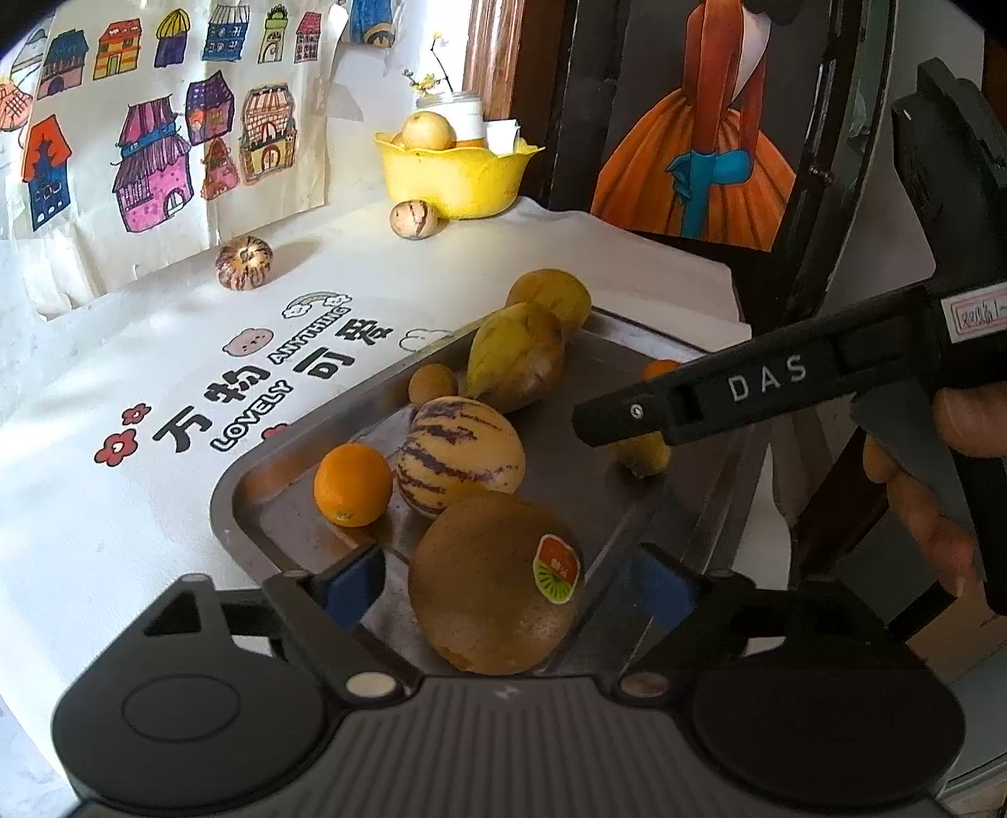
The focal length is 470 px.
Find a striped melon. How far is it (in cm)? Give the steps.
Pixel: (459, 447)
Edges: (396, 470), (516, 432)
Apparent span = sqrt((516 - 396)^2 + (470 - 432)^2) = 126 px
Physical span ≈ 5.0 cm
Depth = focal length * physical span / apparent span = 470 * 5.0 / 126 = 18.7 cm
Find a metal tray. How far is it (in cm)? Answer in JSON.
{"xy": [267, 521], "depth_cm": 18.6}
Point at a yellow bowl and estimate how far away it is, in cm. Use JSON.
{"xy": [470, 183], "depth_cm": 47.7}
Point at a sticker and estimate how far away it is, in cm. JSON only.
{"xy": [557, 564], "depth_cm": 13.6}
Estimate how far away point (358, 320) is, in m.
0.328
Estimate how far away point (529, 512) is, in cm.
14.9
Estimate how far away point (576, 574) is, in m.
0.141
